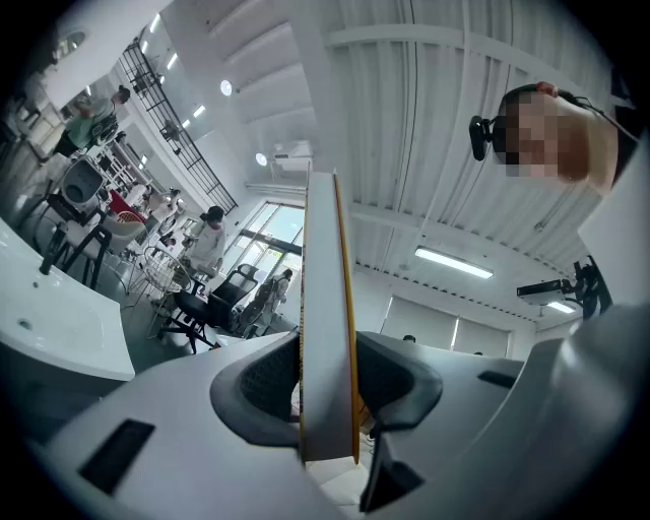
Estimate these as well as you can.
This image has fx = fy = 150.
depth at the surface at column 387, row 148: 1.54 metres
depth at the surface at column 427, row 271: 3.05 metres
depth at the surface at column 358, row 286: 3.93 metres
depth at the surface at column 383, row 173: 1.83 metres
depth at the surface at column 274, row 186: 6.08 metres
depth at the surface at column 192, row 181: 4.51 metres
